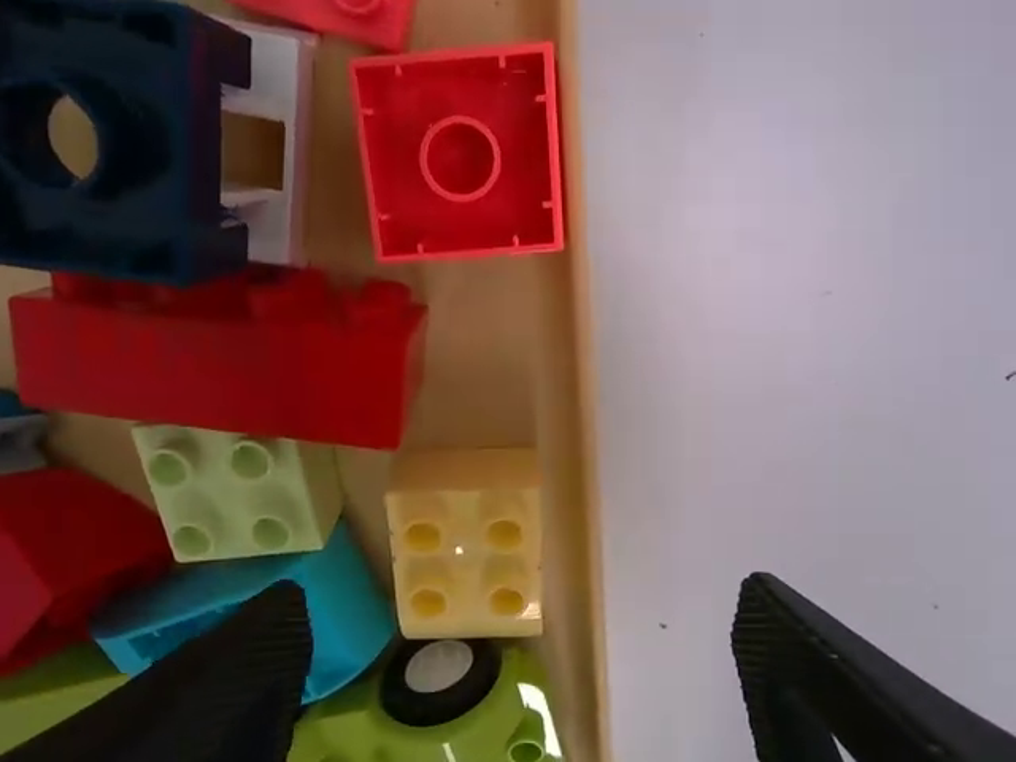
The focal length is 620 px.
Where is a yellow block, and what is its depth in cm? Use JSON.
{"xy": [464, 548], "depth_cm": 13.0}
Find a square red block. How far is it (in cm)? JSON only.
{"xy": [461, 151], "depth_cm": 10.1}
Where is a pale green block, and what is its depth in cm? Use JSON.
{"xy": [238, 492], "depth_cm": 12.4}
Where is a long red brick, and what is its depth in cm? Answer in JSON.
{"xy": [215, 357], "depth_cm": 10.3}
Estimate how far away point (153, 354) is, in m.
0.103
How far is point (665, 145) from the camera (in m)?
0.123
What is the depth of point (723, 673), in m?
0.172
